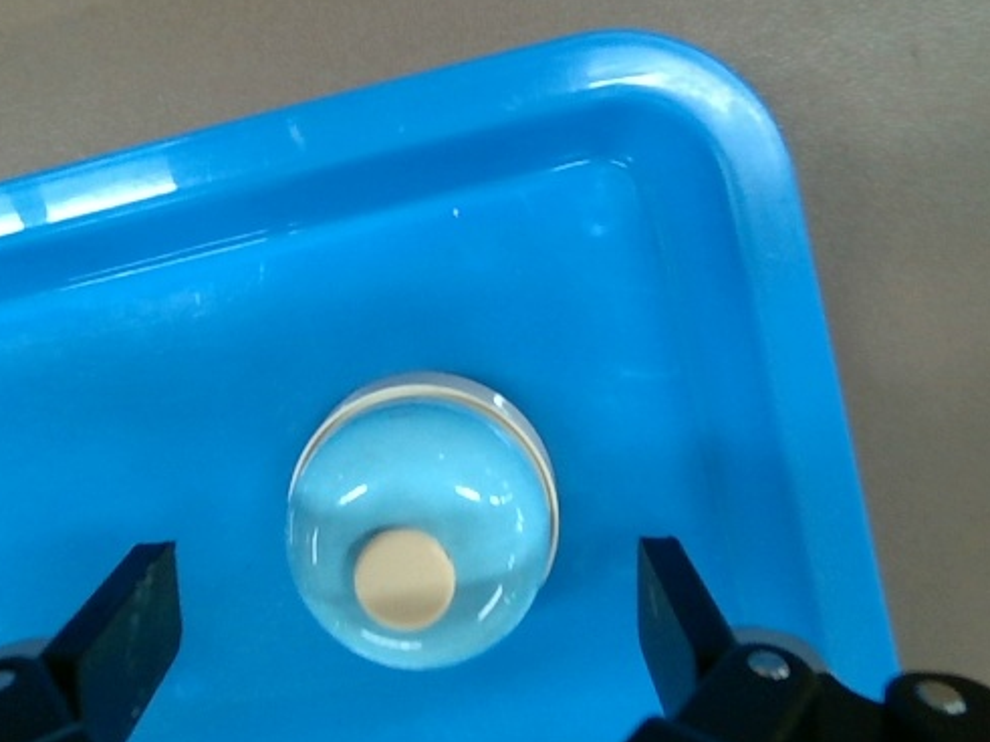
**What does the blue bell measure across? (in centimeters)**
5.7 centimetres

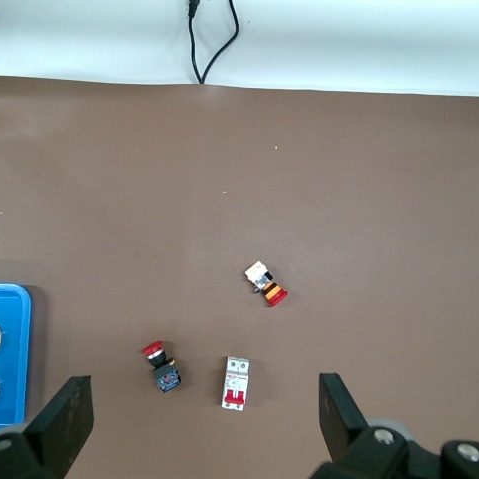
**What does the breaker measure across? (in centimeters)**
3.7 centimetres

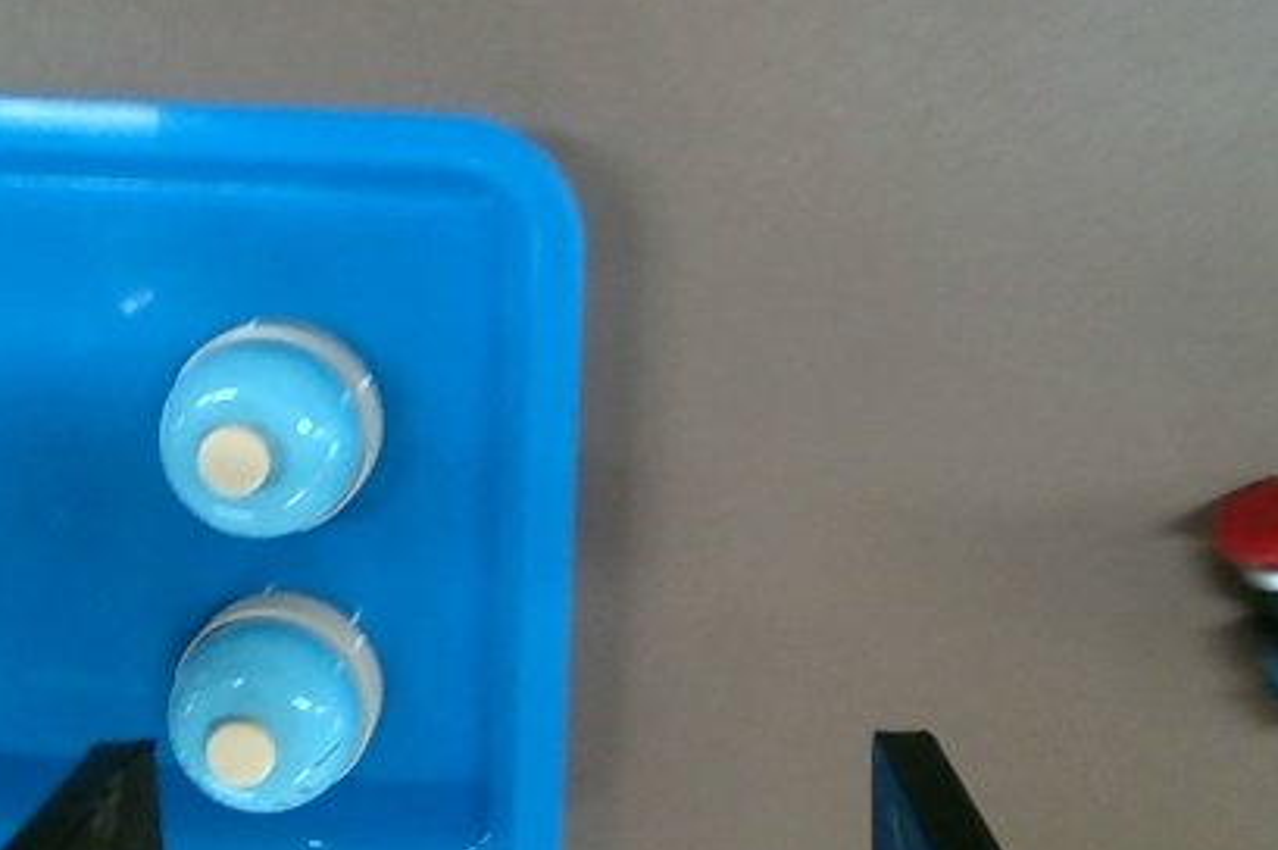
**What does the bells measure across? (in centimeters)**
6.2 centimetres

